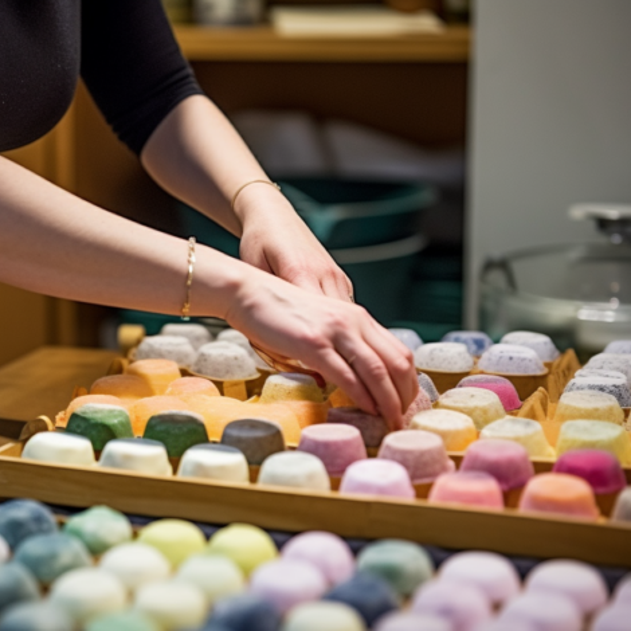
**Depth to the yellow soap block seen at column 173, row 539, please. In m, please. No need to be exact.**
1.2

